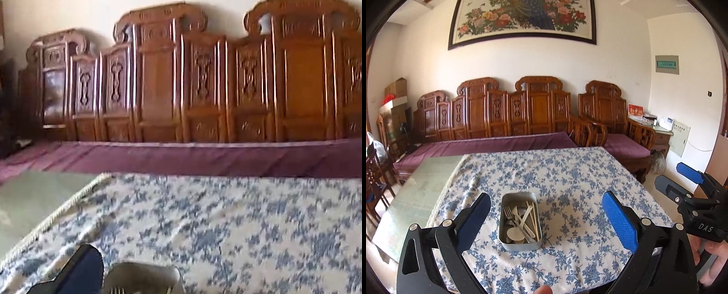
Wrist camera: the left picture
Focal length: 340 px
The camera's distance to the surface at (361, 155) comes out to 117 centimeters.
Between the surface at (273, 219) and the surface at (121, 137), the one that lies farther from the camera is the surface at (121, 137).
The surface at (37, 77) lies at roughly 200 centimeters from the camera.
